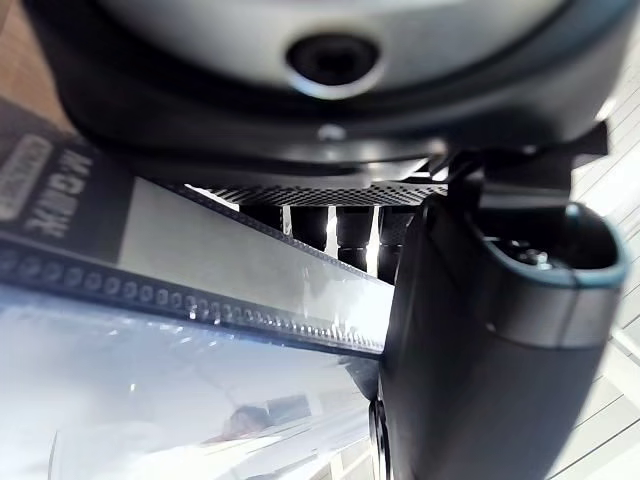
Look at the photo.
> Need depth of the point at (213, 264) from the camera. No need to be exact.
0.06 m
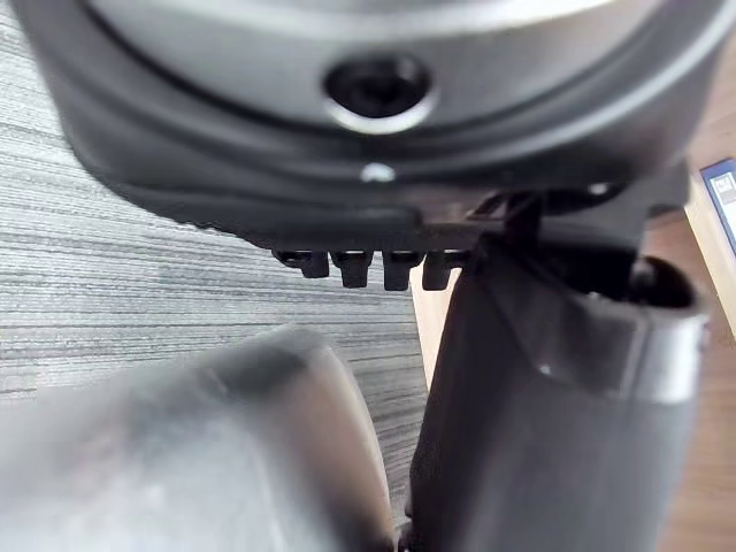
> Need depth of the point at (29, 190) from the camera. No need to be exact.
0.36 m
